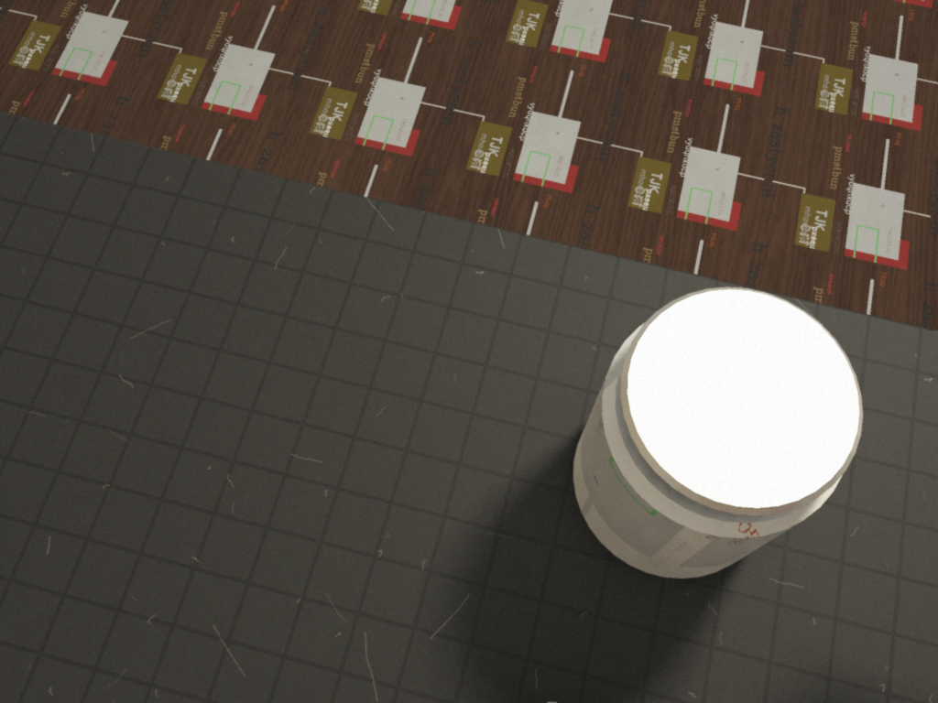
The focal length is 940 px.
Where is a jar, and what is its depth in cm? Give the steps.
Position in the image: (715, 432)
Endpoints: (638, 327), (781, 533)
Apparent span = sqrt((781 - 638)^2 + (533 - 327)^2) = 251 px
Actual span ≈ 7.9 cm
Distance = focal length * actual span / apparent span = 940 * 7.9 / 251 = 29.6 cm
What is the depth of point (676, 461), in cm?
28.6
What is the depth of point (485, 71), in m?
1.437
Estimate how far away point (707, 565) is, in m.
0.347
